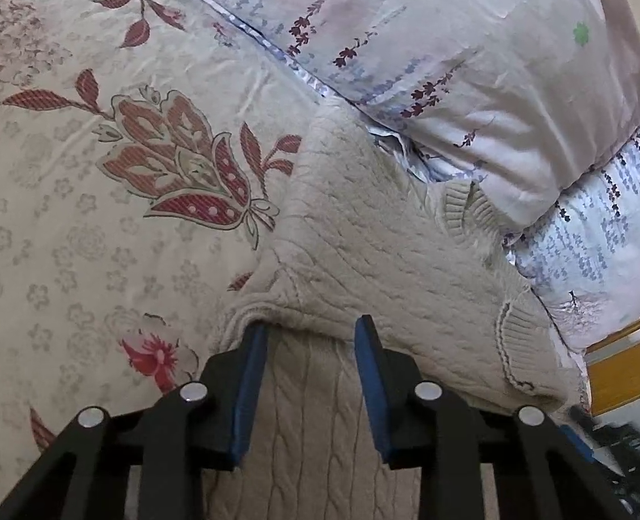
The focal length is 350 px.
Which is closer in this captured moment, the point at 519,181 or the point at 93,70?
the point at 93,70

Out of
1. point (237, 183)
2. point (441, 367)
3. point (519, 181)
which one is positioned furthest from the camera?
point (519, 181)

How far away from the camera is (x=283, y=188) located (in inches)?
7.01

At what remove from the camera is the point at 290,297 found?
130 mm

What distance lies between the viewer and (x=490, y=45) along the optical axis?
0.626ft

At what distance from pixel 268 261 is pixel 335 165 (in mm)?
77

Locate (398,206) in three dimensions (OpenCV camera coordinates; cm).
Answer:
(5.1, -3.4, 22.2)

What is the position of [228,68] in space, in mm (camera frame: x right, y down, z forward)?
(-58, -121, 191)

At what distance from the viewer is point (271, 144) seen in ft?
0.615

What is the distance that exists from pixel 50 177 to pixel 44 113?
0.108 ft

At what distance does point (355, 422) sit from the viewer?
0.133 meters

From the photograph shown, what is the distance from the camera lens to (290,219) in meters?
0.154

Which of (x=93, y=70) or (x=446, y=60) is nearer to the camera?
(x=93, y=70)

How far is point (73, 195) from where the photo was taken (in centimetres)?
9.8

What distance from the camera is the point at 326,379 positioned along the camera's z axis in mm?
134

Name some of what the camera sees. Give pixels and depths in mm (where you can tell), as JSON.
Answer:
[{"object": "cream cable-knit sweater", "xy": [369, 235]}, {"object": "floral bedspread", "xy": [29, 211], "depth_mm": 84}]

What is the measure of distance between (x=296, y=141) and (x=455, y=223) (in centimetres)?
16.2

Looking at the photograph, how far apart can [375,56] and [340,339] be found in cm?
19.0
